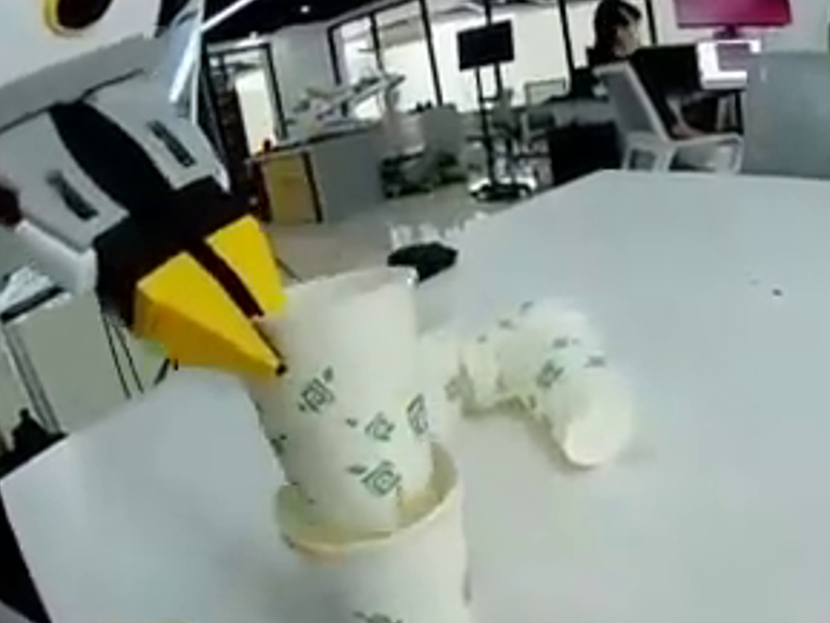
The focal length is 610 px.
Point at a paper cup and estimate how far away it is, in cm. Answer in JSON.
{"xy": [346, 417], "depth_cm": 18.5}
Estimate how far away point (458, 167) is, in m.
5.400
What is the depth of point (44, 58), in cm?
13.7
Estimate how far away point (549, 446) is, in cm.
38.2
